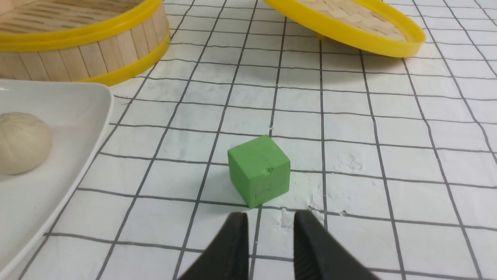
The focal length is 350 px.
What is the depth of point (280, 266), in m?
0.237
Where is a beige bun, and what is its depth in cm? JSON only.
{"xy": [21, 142], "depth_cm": 26.4}
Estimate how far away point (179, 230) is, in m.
0.258
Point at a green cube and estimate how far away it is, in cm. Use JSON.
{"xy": [259, 171], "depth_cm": 25.0}
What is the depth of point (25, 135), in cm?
26.6
